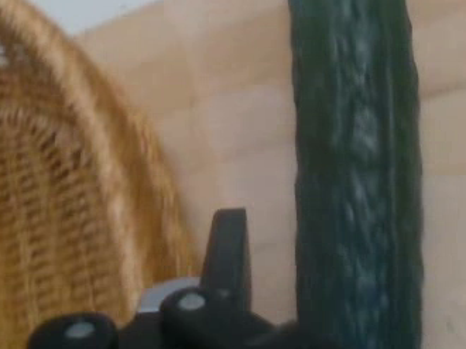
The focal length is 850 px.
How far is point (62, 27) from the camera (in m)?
0.381
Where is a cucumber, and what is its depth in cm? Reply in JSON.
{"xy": [353, 142], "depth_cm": 25.4}
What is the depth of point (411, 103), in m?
0.267
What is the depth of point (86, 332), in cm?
12.0
